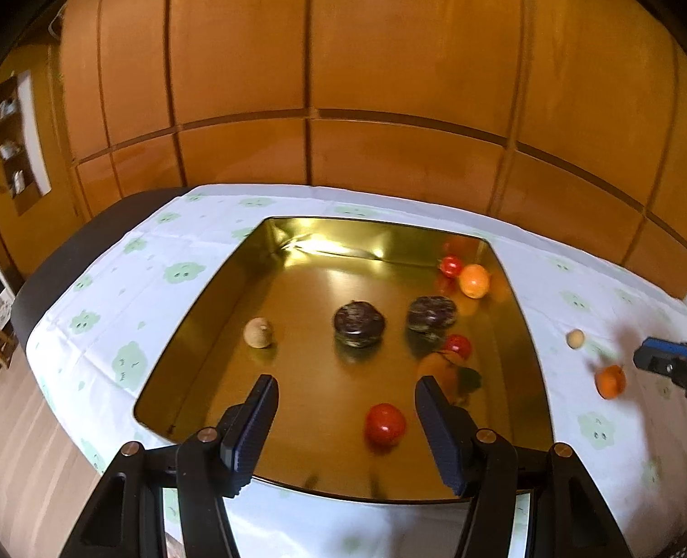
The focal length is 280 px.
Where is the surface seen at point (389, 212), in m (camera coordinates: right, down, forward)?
(0.078, -0.113, 0.460)

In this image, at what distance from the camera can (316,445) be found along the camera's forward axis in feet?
0.571

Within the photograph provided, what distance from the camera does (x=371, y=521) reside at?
129 mm

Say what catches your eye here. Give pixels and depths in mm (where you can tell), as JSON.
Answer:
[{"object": "small orange", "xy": [610, 381]}, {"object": "beige ball", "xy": [575, 339], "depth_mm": 239}, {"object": "red tomato", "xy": [384, 424], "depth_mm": 164}, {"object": "gold tray", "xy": [303, 485]}, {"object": "leaf", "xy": [470, 379], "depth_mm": 182}]

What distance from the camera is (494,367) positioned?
22.3 cm

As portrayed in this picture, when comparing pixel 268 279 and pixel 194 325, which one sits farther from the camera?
pixel 268 279

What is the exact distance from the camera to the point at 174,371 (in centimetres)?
18.0

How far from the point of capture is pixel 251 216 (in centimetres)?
45.1

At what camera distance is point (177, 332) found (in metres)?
0.186

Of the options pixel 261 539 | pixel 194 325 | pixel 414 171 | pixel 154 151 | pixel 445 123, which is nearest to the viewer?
pixel 261 539

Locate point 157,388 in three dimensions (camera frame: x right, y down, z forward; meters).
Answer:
(-0.134, 0.075, 0.157)

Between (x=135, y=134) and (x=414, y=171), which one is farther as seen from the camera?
(x=135, y=134)

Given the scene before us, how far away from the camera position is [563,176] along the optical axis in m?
0.392

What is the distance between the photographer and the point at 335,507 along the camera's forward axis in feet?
0.449

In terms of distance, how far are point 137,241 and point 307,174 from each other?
1.220ft

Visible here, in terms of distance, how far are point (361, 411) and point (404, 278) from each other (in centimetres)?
17.1

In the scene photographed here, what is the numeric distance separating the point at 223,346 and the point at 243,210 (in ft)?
0.994

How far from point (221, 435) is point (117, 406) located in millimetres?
217
